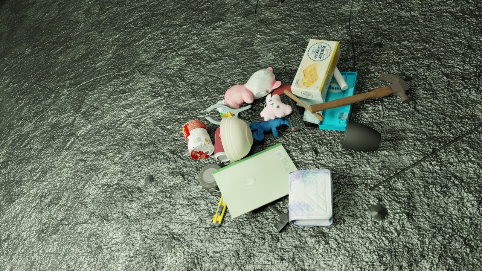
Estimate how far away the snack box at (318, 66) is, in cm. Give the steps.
Opposite edges: (326, 40), (305, 98)
Real size ≈ 20.7 cm
Size in pixels = √((326 − 305)² + (98 − 40)²) = 62 px
Focal length ≈ 350 px
Depth = focal length × real size ÷ size in pixels = 350 × 20.7 ÷ 62 = 116.9 cm
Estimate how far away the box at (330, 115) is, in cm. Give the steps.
Opposite edges: (342, 71), (342, 131)
Real size ≈ 20.2 cm
Size in pixels = 131 − 71 = 60 px
Depth = focal length × real size ÷ size in pixels = 350 × 20.2 ÷ 60 = 117.8 cm
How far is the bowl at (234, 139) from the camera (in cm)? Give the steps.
Opposite edges: (234, 116), (234, 162)
Real size ≈ 15.0 cm
Size in pixels = 162 − 116 = 46 px
Depth = focal length × real size ÷ size in pixels = 350 × 15.0 ÷ 46 = 114.1 cm
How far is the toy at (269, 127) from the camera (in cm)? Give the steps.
Opposite edges: (251, 131), (289, 124)
Real size ≈ 13.2 cm
Size in pixels = √((289 − 251)² + (131 − 124)²) = 39 px
Depth = focal length × real size ÷ size in pixels = 350 × 13.2 ÷ 39 = 118.5 cm
